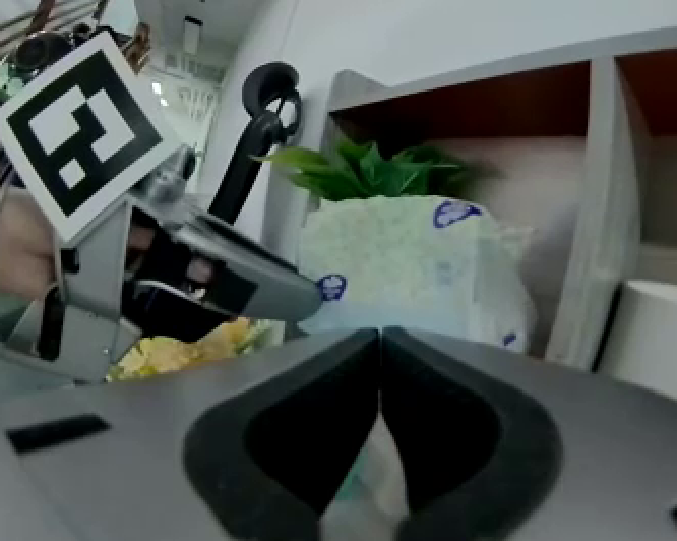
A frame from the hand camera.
Measured from the camera, the point at 564,88 is 128 millimeters away.
As far as I can tell, the point at 545,281 is 242 millimeters from the camera.
Out of the point at 486,84 and the point at 570,45, the one further from the camera is the point at 486,84.
Checking the point at 466,74 against the point at 527,118, the farther from the camera turns out to be the point at 527,118.
The point at 173,163 has a depth from the camera of 163 millimeters.
The distance from the point at 486,84 to the point at 173,163 is 201 millimeters.
